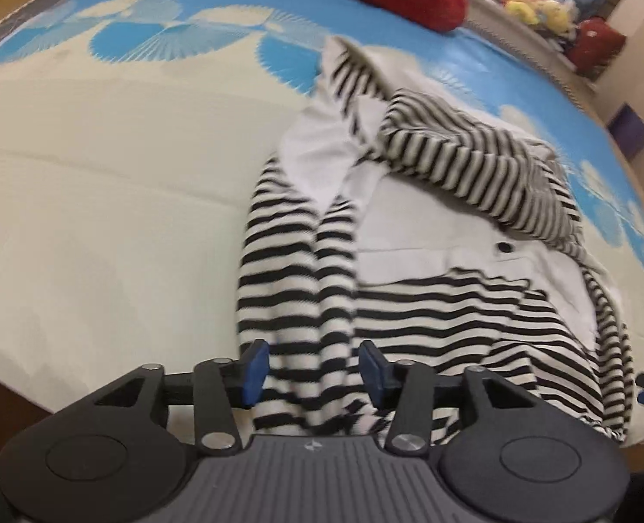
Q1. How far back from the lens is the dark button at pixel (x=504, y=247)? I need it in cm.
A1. 31.2 cm.

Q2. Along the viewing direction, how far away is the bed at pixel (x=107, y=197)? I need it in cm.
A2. 22.3 cm.

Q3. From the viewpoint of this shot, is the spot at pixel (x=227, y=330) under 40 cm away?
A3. Yes.

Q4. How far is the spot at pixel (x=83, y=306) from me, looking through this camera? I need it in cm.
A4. 18.0 cm.

